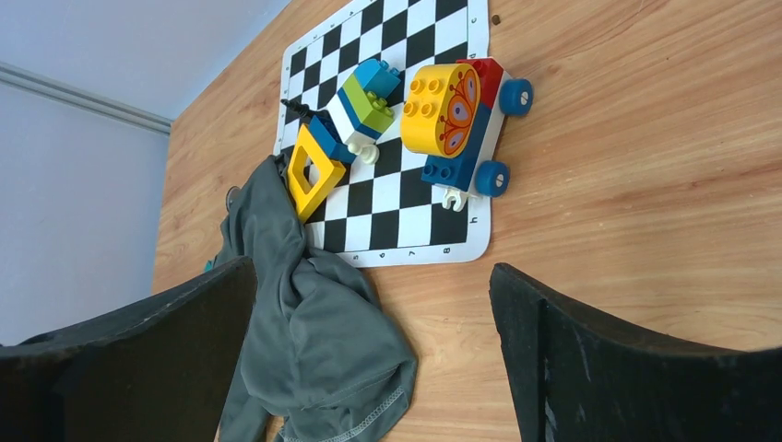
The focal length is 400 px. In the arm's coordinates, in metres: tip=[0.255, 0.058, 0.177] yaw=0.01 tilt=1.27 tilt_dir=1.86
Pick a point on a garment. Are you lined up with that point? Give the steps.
Garment: pixel (313, 341)
Where the gripper would land if it went straight down: (543, 295)
Gap right in the image ≈ -0.202 m
Gap up in the image ≈ -0.030 m
Image right, in the arm's axes = (cos(yaw), sin(yaw)) = (cos(0.01), sin(0.01)) = (1.000, 0.010)
Image up, in the arm's axes = (-sin(yaw), cos(yaw)) = (-0.010, 1.000)
Move = gap right × image right + gap up × image up = -0.202 × (1.000, 0.010) + (-0.030) × (-0.010, 1.000) = (-0.202, -0.032) m
Goal = tip + move = (0.255, 0.058) + (-0.202, -0.032) = (0.053, 0.026) m
Length of the move = √((-0.202)² + (-0.032)²) = 0.205 m
Lined up (within 0.02 m)? 0.205 ≥ 0.02, so no
